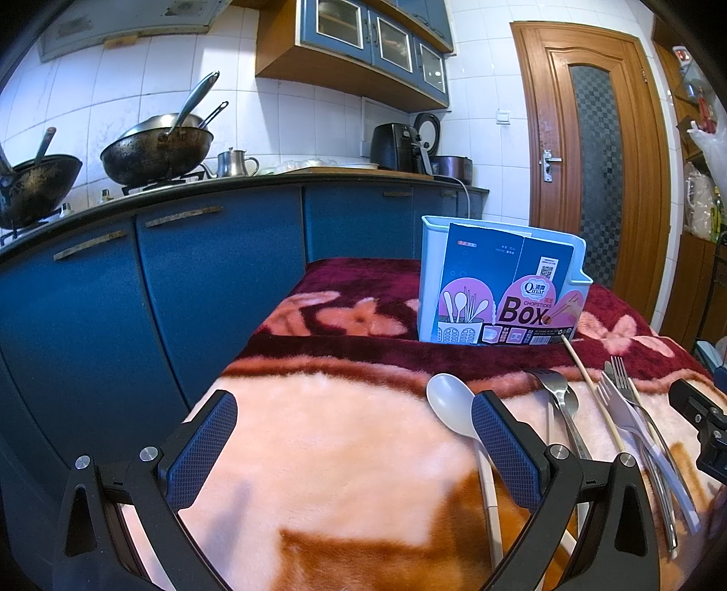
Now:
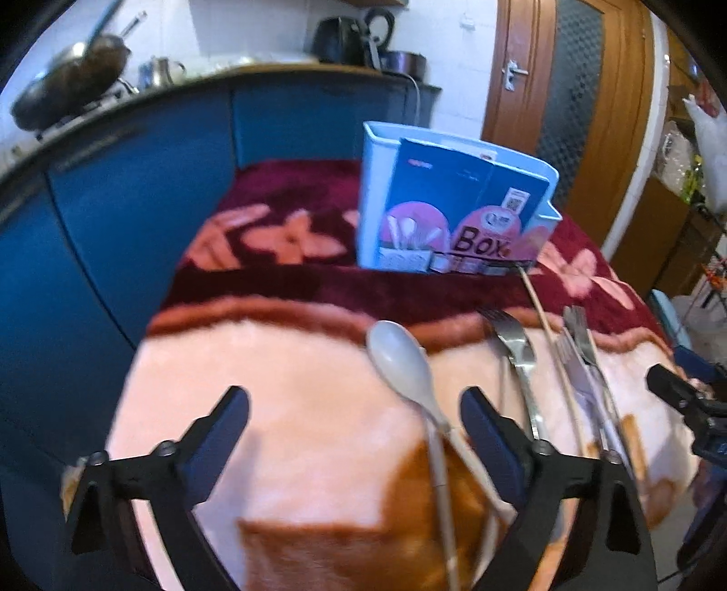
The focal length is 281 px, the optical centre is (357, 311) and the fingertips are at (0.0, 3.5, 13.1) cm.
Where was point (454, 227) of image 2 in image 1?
[499, 299]
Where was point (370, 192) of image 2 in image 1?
[427, 272]
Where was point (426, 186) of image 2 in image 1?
[473, 263]
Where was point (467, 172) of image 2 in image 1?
[505, 247]
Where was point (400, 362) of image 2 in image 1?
[454, 405]
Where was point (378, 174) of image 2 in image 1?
[433, 256]
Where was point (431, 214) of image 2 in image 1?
[479, 288]
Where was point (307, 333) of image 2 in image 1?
[373, 385]
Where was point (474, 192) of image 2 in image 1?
[512, 264]
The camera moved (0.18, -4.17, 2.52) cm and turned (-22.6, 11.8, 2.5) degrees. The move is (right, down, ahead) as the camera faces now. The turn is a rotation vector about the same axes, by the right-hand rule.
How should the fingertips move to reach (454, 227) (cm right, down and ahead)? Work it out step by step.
Match in image 1: (499, 299)
Lens distortion: too large to triangulate
Estimated depth ~ 19.8 cm
Right of the camera ~ 7.4 cm
Down from the camera ~ -6.3 cm
From the fingertips = (right, down, depth) - fingertips = (7.4, -6.3, 19.8) - (0.0, 3.5, 13.1) = (7.4, -9.8, 6.7) cm
Is that point where the fingertips would close? no
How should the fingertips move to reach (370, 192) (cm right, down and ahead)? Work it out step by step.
Match in image 1: (427, 272)
Lens distortion: too large to triangulate
Estimated depth ~ 19.1 cm
Right of the camera ~ 1.0 cm
Down from the camera ~ -8.6 cm
From the fingertips = (right, down, depth) - fingertips = (1.0, -8.6, 19.1) - (0.0, 3.5, 13.1) = (1.0, -12.1, 6.0) cm
Is that point where the fingertips would close? no
